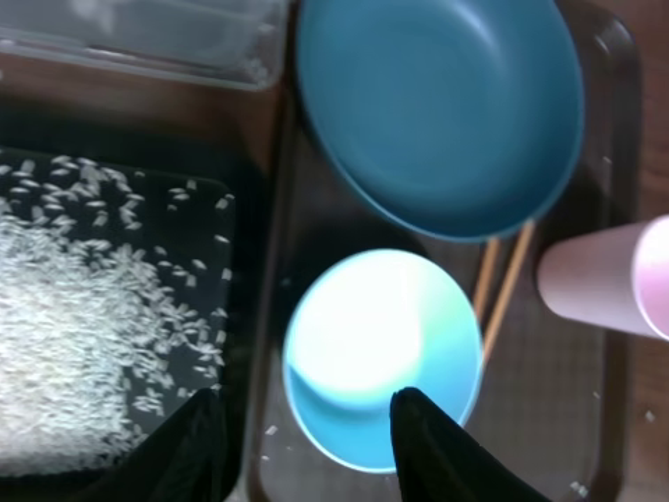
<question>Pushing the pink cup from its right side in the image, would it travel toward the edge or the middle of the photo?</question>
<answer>the middle</answer>
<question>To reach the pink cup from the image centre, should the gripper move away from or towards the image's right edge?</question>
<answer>towards</answer>
